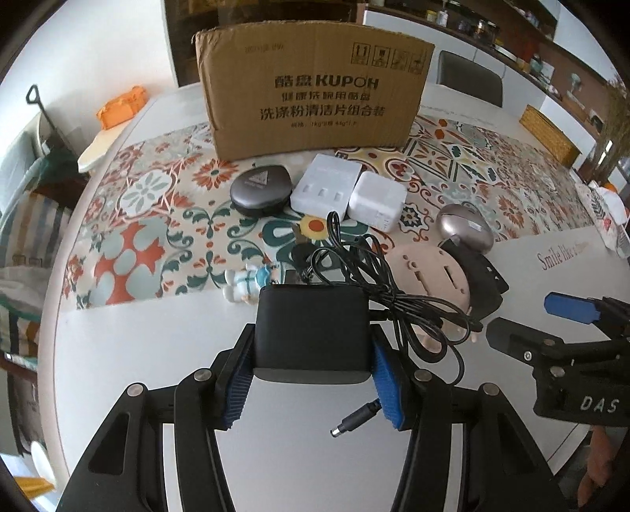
1. distance from camera to the cardboard box? A rough figure will do.
176 mm
2. distance from camera to the black adapter? A rough figure will do.
96 mm
3. distance from camera to the white charger at (377, 199)? A rough figure will do.
184 mm
4. How about the black adapter, does it exceed 20 mm across?
yes
